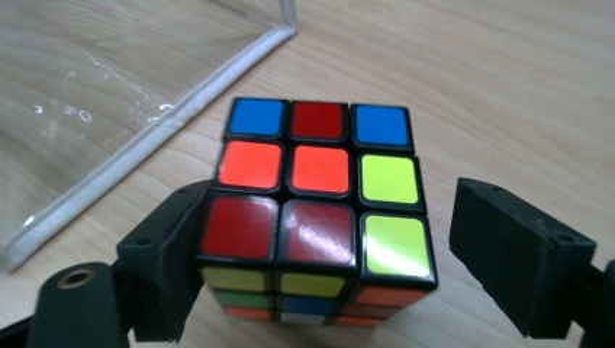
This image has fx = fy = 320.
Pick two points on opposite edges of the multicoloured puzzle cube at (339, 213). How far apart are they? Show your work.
Physical size ≈ 5.0 cm
Edges: (208, 206), (426, 219)
Size in the image = √((426 - 208)² + (219 - 206)²) = 218 px
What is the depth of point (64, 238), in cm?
13.0
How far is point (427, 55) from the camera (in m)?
0.214
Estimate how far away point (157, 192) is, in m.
0.144
